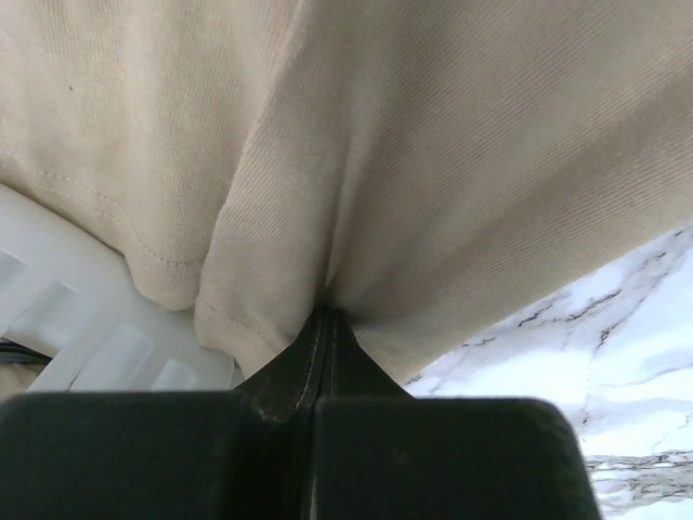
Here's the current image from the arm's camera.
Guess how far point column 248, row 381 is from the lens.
around 8.5 cm

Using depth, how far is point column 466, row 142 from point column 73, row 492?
around 8.3 cm

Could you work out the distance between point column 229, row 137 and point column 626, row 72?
around 8.2 cm

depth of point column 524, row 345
around 13.2 cm

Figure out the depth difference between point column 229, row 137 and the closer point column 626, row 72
around 3.0 cm

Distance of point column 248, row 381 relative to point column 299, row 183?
around 4.4 cm

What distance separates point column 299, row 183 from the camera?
around 9.6 cm

